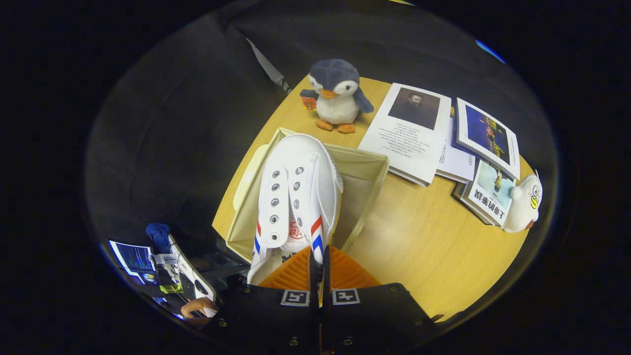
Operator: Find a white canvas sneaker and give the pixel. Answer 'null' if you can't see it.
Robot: (296, 197)
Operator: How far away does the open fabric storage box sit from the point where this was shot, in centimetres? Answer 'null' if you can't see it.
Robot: 28.0 cm.
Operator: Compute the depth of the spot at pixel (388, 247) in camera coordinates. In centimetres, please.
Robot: 32.4 cm.
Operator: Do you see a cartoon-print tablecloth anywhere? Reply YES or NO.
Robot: NO.
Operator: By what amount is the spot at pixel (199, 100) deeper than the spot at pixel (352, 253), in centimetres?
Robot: 17.8 cm.
